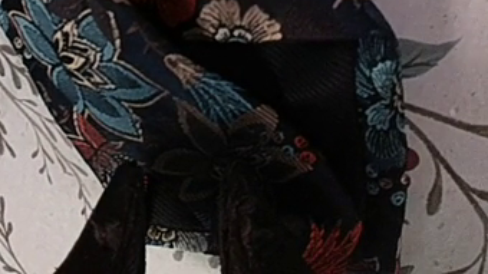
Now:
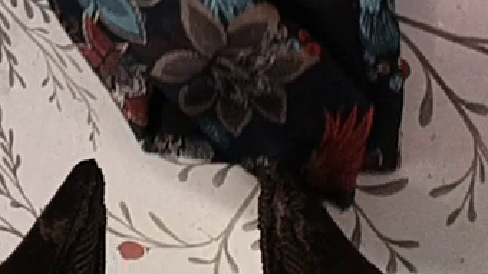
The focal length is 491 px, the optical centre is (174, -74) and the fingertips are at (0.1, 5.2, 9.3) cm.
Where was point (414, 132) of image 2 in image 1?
[420, 221]
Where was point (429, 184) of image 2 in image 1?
[436, 270]
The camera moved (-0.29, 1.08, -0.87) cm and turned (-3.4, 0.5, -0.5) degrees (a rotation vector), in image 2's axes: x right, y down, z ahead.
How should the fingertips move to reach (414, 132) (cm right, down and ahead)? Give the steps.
Match in image 1: (420, 221)
Lens distortion: too large to triangulate
Depth by eye ~ 9.0 cm
Right of the camera ~ 5.1 cm
Down from the camera ~ 4.4 cm
From the fingertips = (right, down, depth) - fingertips = (5.1, 4.4, 9.0) - (0.1, 5.2, 9.3) = (5.0, -0.8, -0.3) cm
If I closed now, would that point be between the fingertips? maybe
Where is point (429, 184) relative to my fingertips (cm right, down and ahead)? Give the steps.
Match in image 1: (436, 270)
Lens distortion: too large to triangulate
Depth by eye ~ 8.7 cm
Right of the camera ~ 5.6 cm
Down from the camera ~ 5.7 cm
From the fingertips = (right, down, depth) - fingertips = (5.6, 5.7, 8.7) - (0.1, 5.2, 9.3) = (5.5, 0.5, -0.6) cm
If I closed now, would that point be between the fingertips? no
